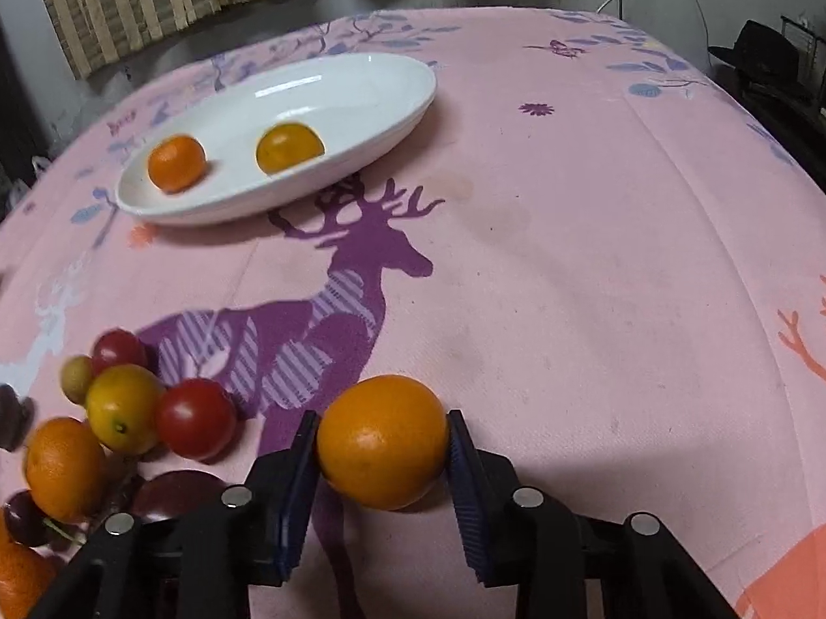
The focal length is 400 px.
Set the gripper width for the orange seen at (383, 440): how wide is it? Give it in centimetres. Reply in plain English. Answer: About 3.5 centimeters, judging by the image.
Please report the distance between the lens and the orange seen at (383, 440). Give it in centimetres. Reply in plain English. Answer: 9.6 centimeters, roughly.
